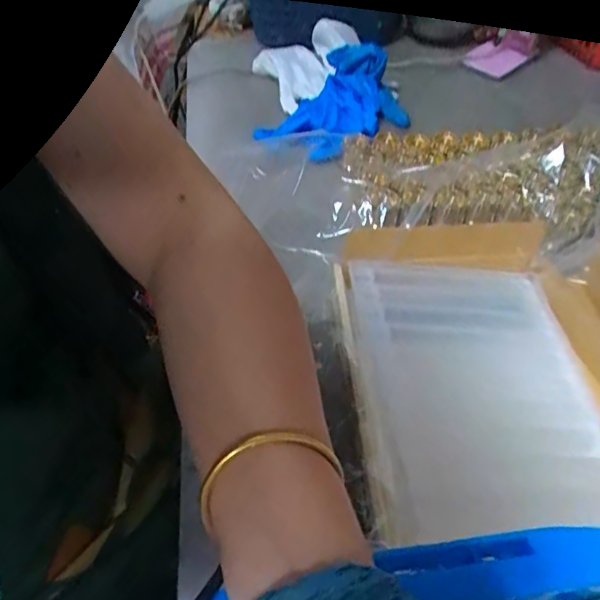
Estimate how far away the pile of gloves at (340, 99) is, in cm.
63.5
